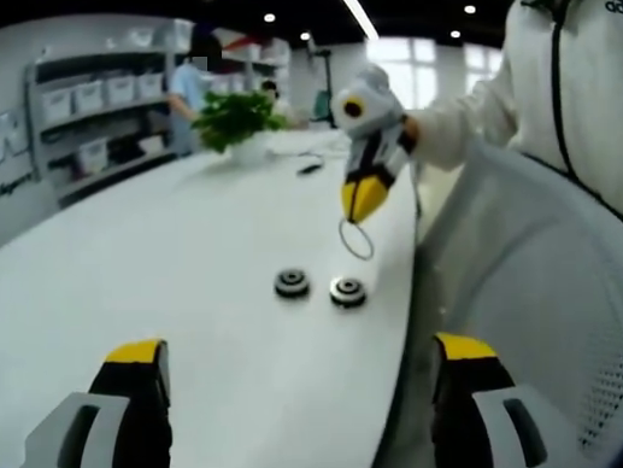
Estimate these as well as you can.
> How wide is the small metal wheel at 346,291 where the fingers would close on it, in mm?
39 mm.
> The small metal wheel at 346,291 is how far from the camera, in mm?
272 mm.
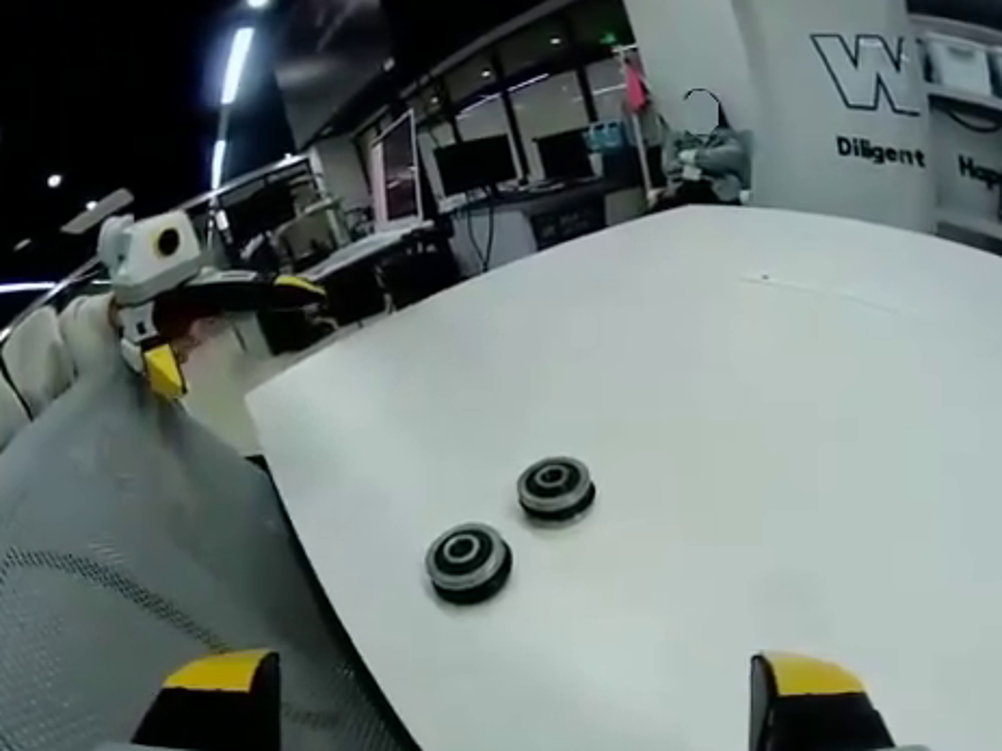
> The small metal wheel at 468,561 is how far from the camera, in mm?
219 mm.
